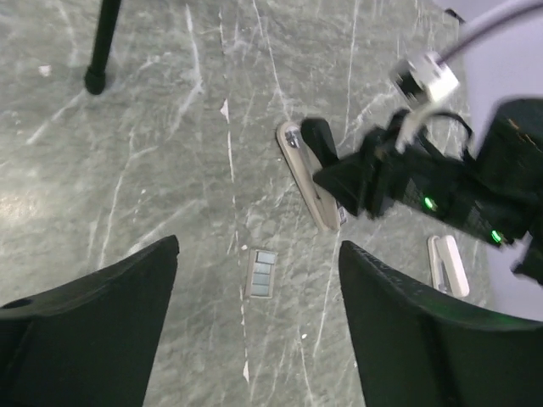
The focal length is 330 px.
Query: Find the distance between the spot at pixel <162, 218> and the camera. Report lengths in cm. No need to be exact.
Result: Depth: 34 centimeters.
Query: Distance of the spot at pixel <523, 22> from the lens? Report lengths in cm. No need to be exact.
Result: Roughly 68 centimeters.
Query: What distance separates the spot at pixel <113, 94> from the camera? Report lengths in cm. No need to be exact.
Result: Approximately 32 centimeters.
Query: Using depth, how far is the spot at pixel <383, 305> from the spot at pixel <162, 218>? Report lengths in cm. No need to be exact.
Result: I get 29 centimeters.
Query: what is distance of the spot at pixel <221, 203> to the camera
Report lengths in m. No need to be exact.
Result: Estimated at 0.38 meters.
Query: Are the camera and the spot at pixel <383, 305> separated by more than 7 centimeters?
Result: Yes.
